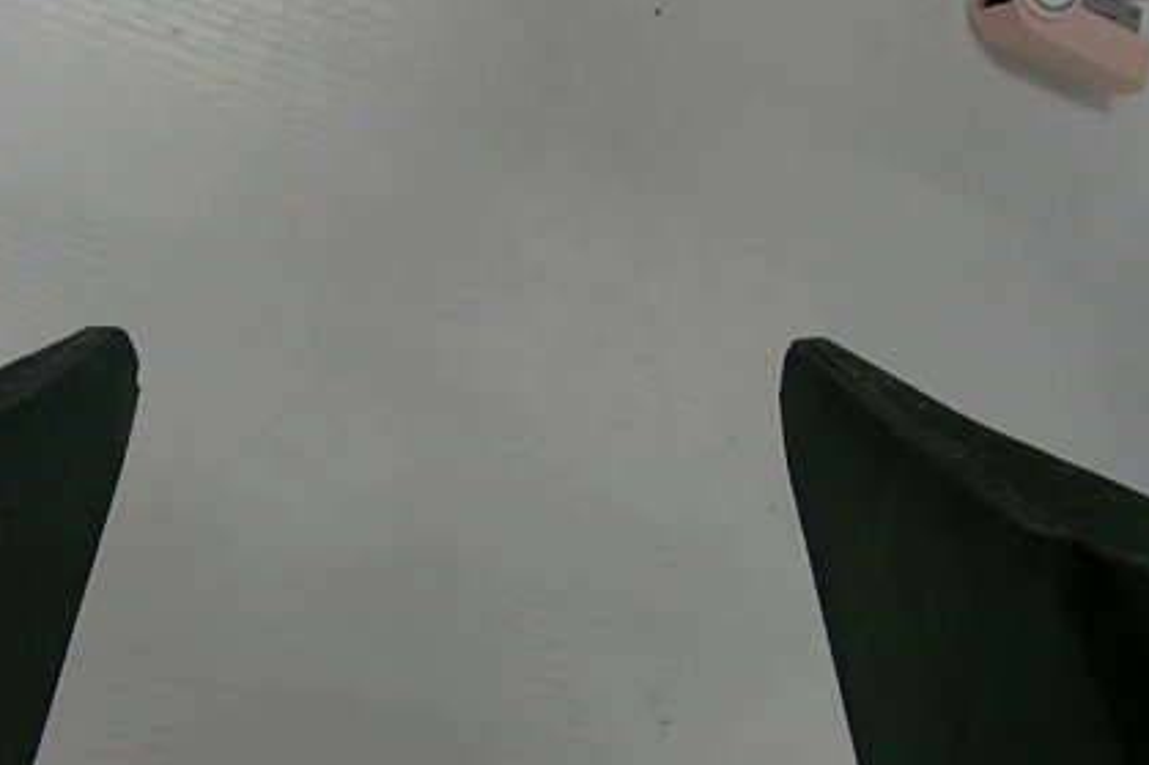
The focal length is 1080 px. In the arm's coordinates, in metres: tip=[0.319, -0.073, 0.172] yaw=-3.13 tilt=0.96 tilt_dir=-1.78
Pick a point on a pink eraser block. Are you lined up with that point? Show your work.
Pink eraser block: pixel (1065, 20)
Where the gripper would land if lowered straight down: (302, 318)
Offset right in the image ≈ 0.237 m
Offset up in the image ≈ 0.096 m
Image right, in the arm's axes = (cos(yaw), sin(yaw)) = (cos(-3.13), sin(-3.13)) = (-1.000, -0.012)
Image up, in the arm's axes = (-sin(yaw), cos(yaw)) = (0.012, -1.000)
Move = offset right * image right + offset up * image up = 0.237 * (-1.000, -0.012) + 0.096 * (0.012, -1.000) = (-0.236, -0.099) m
Goal = tip + move = (0.319, -0.073) + (-0.236, -0.099) = (0.083, -0.172) m
Length of the move = sqrt((-0.236)^2 + (-0.099)^2) = 0.256 m
Lined up (within 0.02 m)? 0.256 >= 0.02, so no
